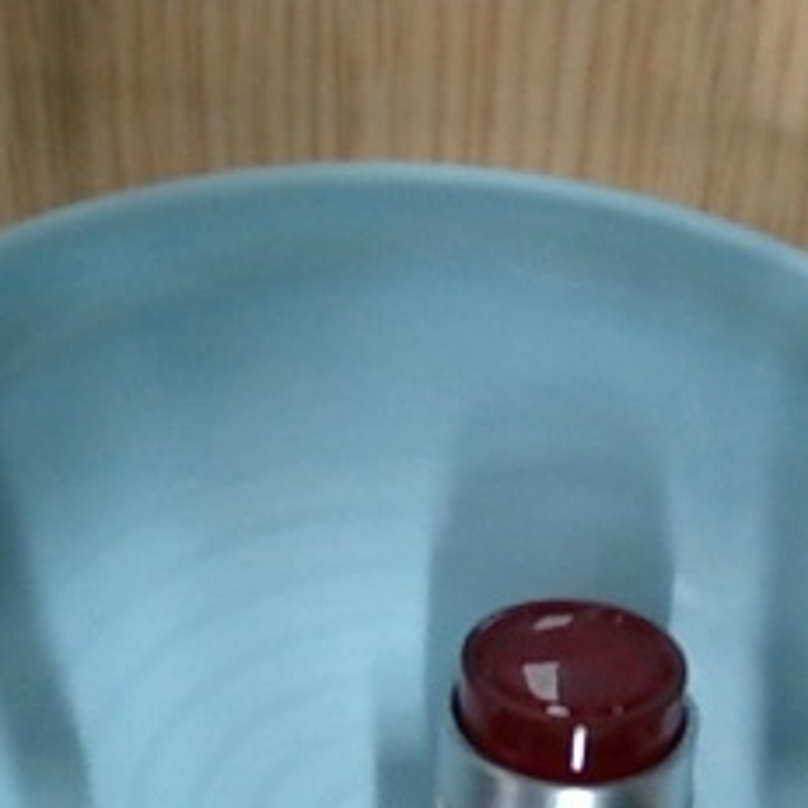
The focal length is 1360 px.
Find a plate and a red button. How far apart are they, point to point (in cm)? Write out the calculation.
Plate: at (33, 634), depth ≈ 16.0 cm
Red button: at (568, 687), depth ≈ 14.0 cm
Difference in the image plane ≈ 6.3 cm
Depth difference = 16.0 − 14.0 = 2.0 cm
Distance = √(difference in the image plane² + depth difference²) = √(6.3² + 2.0²) = 6.6 cm
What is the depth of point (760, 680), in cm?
16.3
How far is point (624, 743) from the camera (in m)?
0.14
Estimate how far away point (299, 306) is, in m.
0.14
